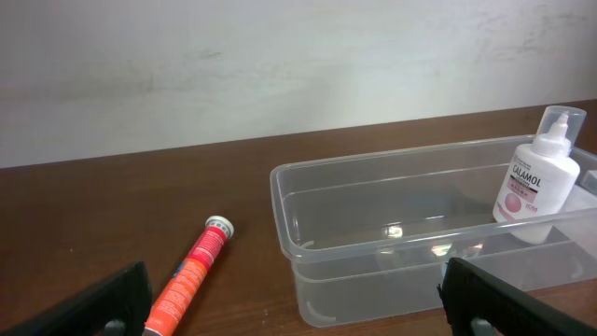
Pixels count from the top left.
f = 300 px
Is the gripper's left side, from the camera's view, the side facing the white bottle at pixel (542, 174)? -> No.
If the orange tube started tipping sideways toward the white bottle at pixel (542, 174), which side of the orange tube, right or left as the camera sees it, would need a brace? -> Right.
Reading the image line by line, starting at the top like a page of text, which of the orange tube or the white bottle at pixel (542, 174) comes later? -> The orange tube.
